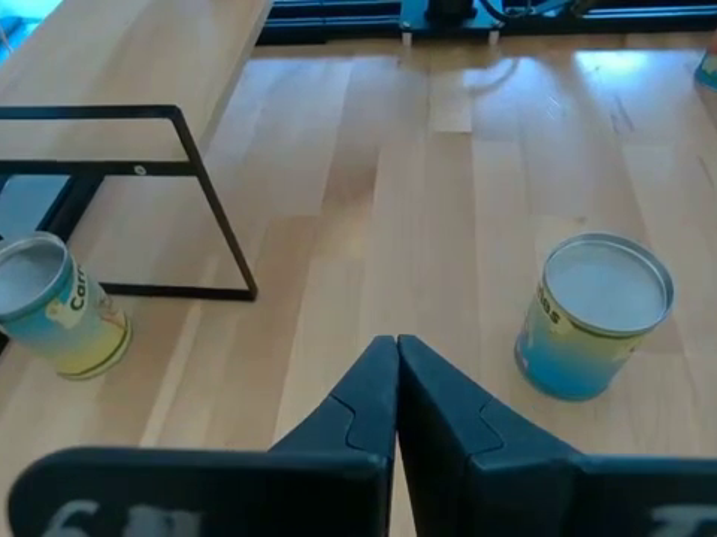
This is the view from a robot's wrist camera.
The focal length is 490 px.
Query: Point (194, 48) is how far from the camera in inches? Just the number.
Result: 14.2
Query: Compute the depth of point (79, 182) in camera coordinates. Measure in inches. Just the number.
Result: 18.9
Query: At what distance from the camera does point (499, 66) appear in inches? Just the number.
Result: 22.5
Query: Compute the depth of point (708, 60) in camera coordinates. Measure in inches. Just the number.
Result: 20.2
Query: How far from the camera would you say point (102, 173) is in inches? Just the number.
Result: 11.7
Query: What's the depth of point (36, 224) in this frame in inches? Just the number.
Result: 17.7
Query: Checking: how far is point (292, 255) from my camera right now in inches? Just the number.
Result: 16.7
Query: How far off is point (36, 224) from point (102, 173) in inches? Just the number.
Result: 8.4
